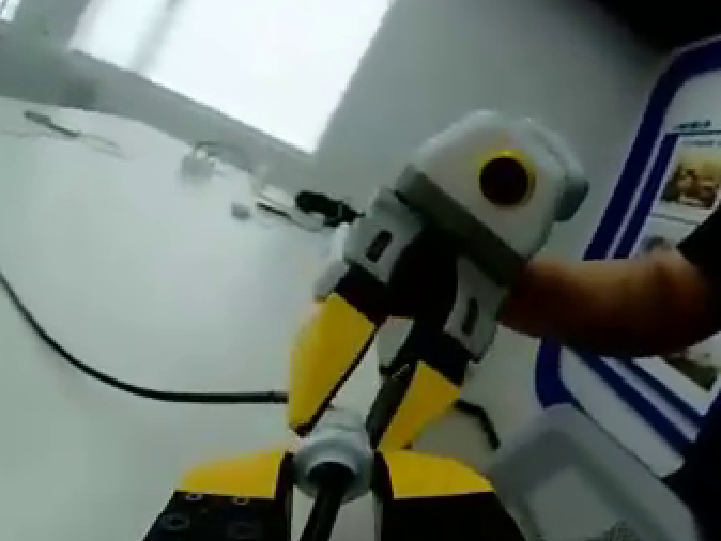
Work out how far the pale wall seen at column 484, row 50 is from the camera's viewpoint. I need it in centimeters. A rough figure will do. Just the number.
214
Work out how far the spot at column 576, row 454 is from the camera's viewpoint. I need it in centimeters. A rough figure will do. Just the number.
27
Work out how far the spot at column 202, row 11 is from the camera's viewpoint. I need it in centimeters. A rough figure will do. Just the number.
214
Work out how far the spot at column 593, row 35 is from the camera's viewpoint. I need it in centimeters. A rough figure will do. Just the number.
207
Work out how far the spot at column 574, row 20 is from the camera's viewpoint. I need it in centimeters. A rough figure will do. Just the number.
206
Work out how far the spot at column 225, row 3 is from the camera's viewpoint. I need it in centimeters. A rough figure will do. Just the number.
214
